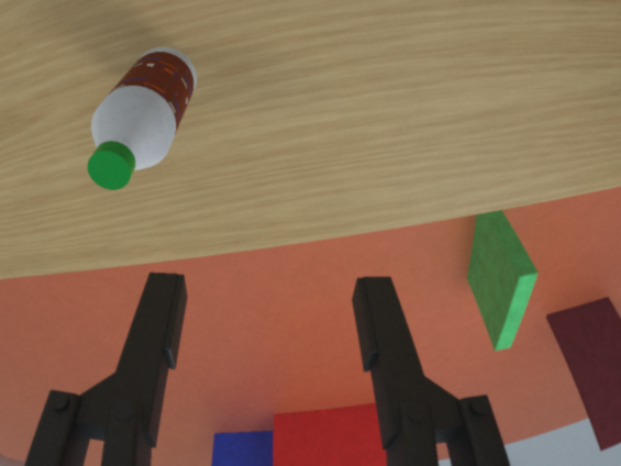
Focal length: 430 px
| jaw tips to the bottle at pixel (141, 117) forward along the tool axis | 180 millimetres |
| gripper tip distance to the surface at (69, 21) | 365 millimetres |
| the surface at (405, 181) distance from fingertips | 384 millimetres |
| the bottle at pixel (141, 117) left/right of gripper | Left |
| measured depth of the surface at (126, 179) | 265 millimetres |
